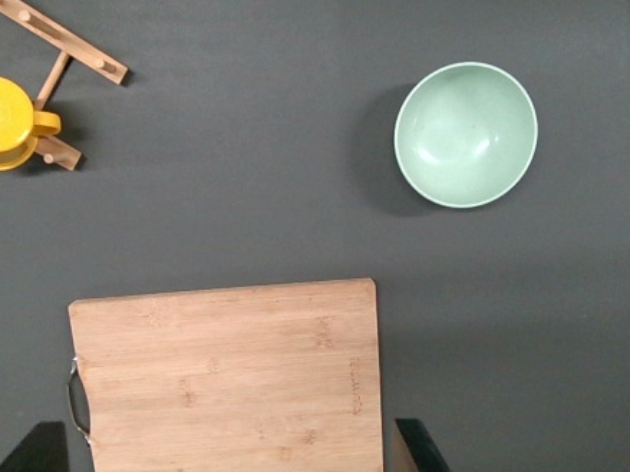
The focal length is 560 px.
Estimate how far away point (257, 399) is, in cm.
61.8
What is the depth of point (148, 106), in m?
0.571
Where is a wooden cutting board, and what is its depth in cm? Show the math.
Location: (241, 389)
Endpoints: (87, 401), (378, 379)
Size in pixels = sqrt((378 - 87)^2 + (401 - 379)^2) = 292 px
Actual size ≈ 32.4 cm
Distance = focal length * actual size / size in pixels = 560 * 32.4 / 292 = 62.1 cm
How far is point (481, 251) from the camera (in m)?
0.597
